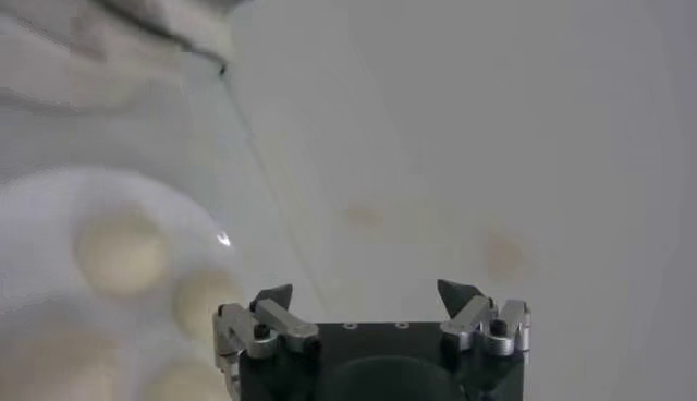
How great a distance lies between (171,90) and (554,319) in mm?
696

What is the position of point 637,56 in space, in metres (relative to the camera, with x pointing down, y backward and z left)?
(-0.211, -0.497, -0.401)

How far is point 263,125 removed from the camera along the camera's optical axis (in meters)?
0.667

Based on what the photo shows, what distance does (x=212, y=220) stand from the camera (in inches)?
19.48

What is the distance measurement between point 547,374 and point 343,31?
0.661 m

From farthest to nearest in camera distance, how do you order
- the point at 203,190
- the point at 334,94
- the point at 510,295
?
1. the point at 334,94
2. the point at 510,295
3. the point at 203,190

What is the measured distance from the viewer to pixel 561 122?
529 millimetres

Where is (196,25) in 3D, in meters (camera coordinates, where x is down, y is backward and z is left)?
(-0.152, -0.297, 0.129)

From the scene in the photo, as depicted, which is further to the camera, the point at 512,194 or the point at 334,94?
the point at 334,94

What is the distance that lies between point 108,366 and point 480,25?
2.087ft

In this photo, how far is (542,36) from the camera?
0.530m

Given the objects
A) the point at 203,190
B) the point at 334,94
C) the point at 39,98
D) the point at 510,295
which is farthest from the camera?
the point at 334,94

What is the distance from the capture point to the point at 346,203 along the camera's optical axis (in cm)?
63.4

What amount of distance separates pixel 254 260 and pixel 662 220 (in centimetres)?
59.2

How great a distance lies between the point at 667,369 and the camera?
519 millimetres

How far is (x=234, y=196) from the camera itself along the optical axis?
1.879ft

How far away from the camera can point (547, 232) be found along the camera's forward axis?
0.547m

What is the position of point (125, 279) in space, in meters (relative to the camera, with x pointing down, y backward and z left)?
(0.071, -0.348, 0.220)

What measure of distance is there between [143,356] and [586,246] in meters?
0.587

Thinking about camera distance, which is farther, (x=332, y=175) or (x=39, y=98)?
(x=332, y=175)

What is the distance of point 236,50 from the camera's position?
2.205 ft

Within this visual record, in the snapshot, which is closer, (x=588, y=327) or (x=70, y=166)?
(x=70, y=166)

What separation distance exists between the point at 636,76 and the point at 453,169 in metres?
0.277
